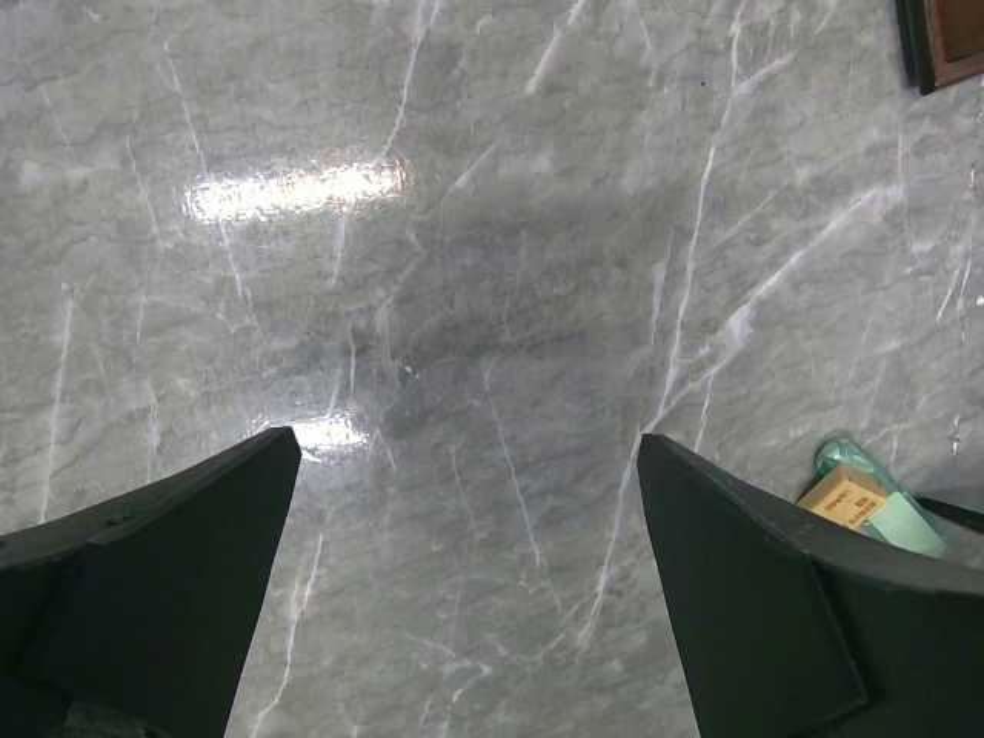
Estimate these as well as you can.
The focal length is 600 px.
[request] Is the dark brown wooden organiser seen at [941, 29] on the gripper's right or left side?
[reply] Right.
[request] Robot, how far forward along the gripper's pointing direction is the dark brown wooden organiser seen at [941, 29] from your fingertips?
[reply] 16.6 centimetres.
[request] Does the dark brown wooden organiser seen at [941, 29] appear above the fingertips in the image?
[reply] Yes.
